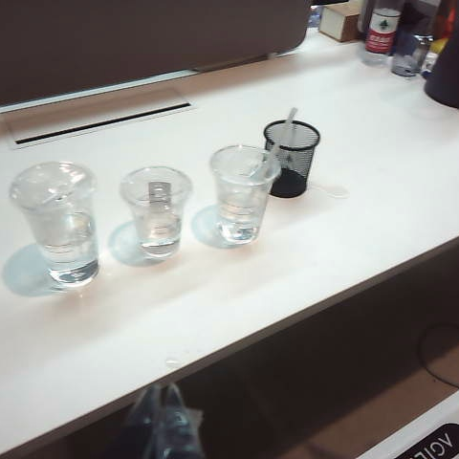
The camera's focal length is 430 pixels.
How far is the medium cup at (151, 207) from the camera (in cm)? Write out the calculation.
True size ≈ 12.1 cm
Opposite edges: (142, 249), (161, 166)
Apparent size = √((161 − 142)² + (249 − 166)²) = 85 px
Distance = focal length × true size ÷ apparent size = 430 × 12.1 ÷ 85 = 61.2 cm
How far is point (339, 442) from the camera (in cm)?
108.9
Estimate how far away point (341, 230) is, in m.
0.681
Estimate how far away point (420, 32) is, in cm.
108.3
